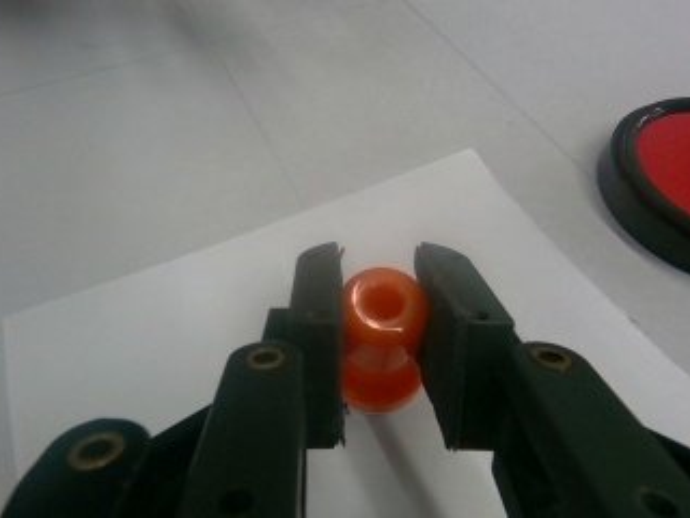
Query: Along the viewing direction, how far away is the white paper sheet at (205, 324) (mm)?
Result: 123 mm.
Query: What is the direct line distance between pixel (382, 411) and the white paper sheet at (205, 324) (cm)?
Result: 5.1 cm.
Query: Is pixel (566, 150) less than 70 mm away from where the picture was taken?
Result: No.
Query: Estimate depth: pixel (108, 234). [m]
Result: 0.139 m.
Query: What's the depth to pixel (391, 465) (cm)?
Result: 10.5 cm.
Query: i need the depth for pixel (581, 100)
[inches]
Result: 7.0 in.
